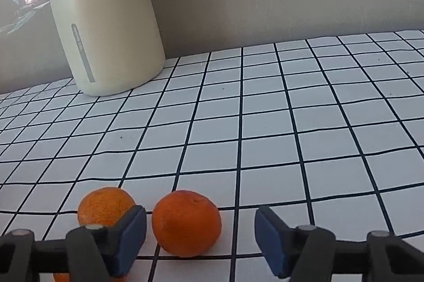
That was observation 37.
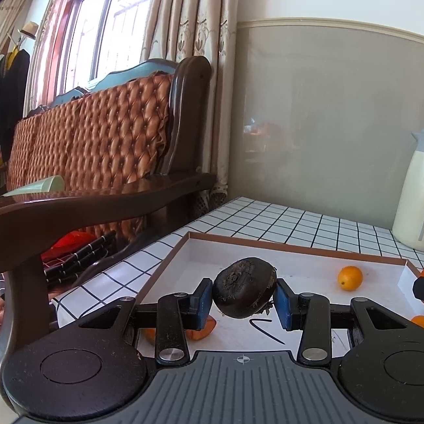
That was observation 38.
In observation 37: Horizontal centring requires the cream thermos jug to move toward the right.
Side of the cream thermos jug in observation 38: right.
